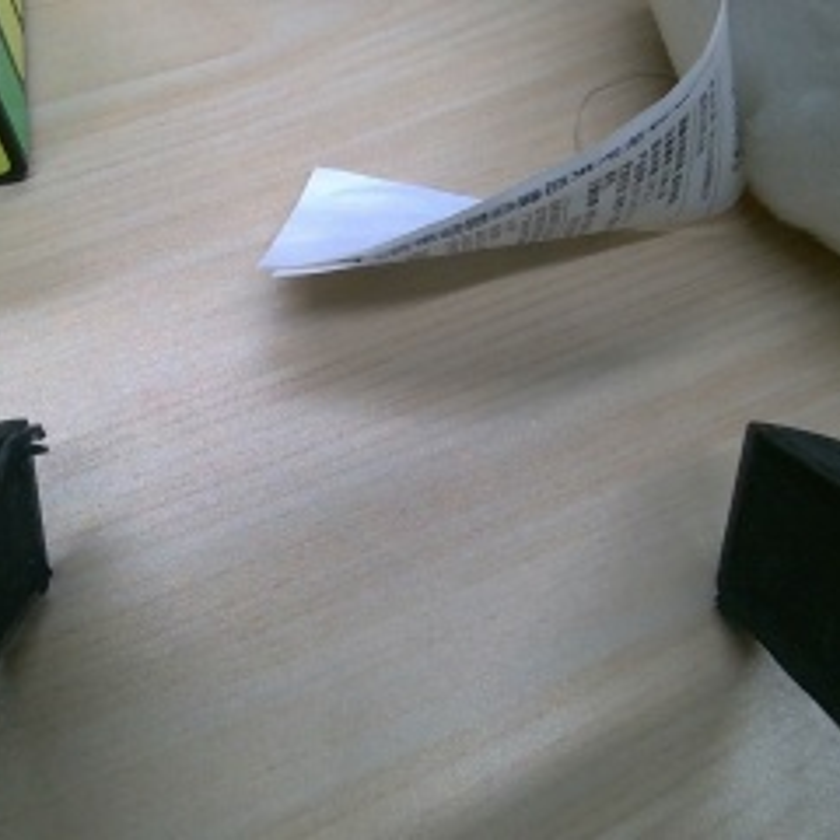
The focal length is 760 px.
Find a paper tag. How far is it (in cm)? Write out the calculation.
Location: (656, 180)
Edge pixels: (320, 272), (732, 103)
Apparent size = sqrt((732 - 320)^2 + (272 - 103)^2) = 445 px
True size: about 6.3 cm
Depth = focal length * true size / apparent size = 760 * 6.3 / 445 = 10.8 cm
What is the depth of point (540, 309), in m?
0.119
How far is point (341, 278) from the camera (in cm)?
12.2
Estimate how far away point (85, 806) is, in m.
0.088
